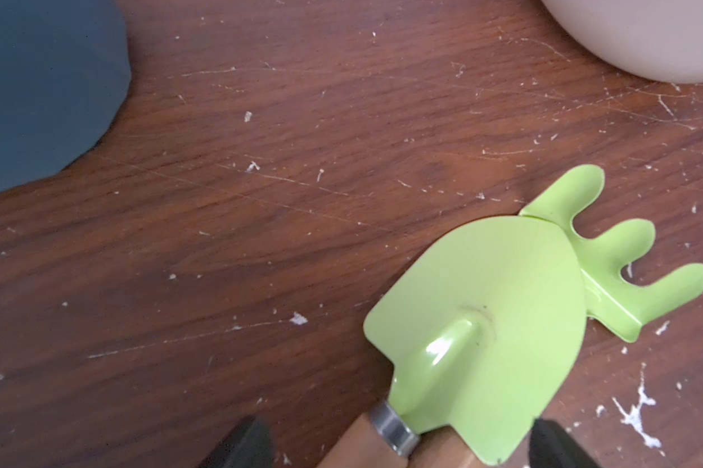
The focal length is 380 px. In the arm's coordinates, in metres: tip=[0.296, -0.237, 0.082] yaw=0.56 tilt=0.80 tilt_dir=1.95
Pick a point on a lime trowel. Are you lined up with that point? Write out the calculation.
Lime trowel: at (479, 321)
Spot straight below the gripper: (367, 390)
Error right in the image ≈ 0.041 m
Error up in the image ≈ 0.025 m
Image right, in the arm's axes = (cos(yaw), sin(yaw)) = (cos(0.56), sin(0.56)) = (0.847, 0.531)
Image up, in the arm's axes = (-sin(yaw), cos(yaw)) = (-0.531, 0.847)
Move = error right × image right + error up × image up = 0.041 × (0.847, 0.531) + 0.025 × (-0.531, 0.847) = (0.021, 0.043) m
Target = tip + move = (0.296, -0.237) + (0.021, 0.043) = (0.317, -0.194) m
Length of the move = √(0.021² + 0.043²) = 0.048 m
Lined up (within 0.02 m)? 0.048 ≥ 0.02, so no
